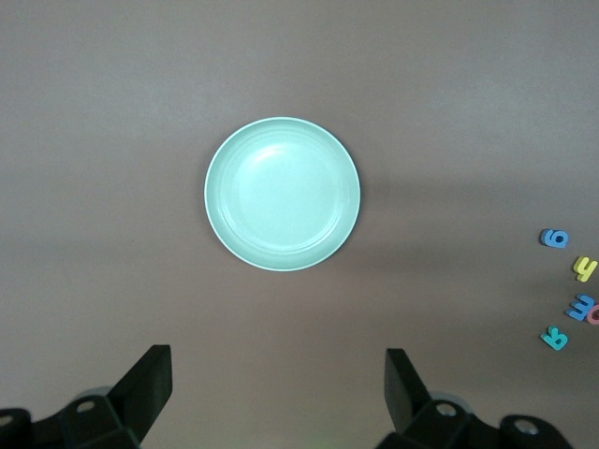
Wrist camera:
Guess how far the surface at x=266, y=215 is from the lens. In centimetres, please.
about 49.3 centimetres
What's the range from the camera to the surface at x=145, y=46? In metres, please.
about 0.445 metres
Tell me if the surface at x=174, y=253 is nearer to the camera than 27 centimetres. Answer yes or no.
no
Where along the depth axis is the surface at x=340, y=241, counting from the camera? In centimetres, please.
about 47.9 centimetres
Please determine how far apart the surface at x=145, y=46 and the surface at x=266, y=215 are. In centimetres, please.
about 25.8 centimetres
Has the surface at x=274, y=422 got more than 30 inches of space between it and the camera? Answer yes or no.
no
